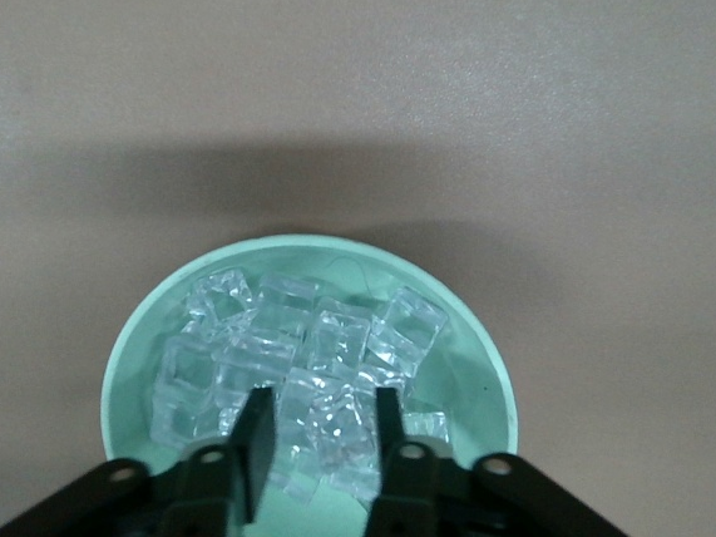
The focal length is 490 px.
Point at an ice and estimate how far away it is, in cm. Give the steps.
Location: (404, 335)
Endpoints: (380, 315), (431, 345)
Size in the image = √((431 − 380)² + (345 − 315)²) = 59 px
Physical size ≈ 2.2 cm
Distance = focal length × physical size ÷ size in the image = 490 × 2.2 ÷ 59 = 18.3 cm
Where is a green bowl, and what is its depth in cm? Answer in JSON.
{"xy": [462, 379], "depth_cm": 17.9}
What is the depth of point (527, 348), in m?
0.202
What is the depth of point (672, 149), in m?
0.183
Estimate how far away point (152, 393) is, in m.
0.173
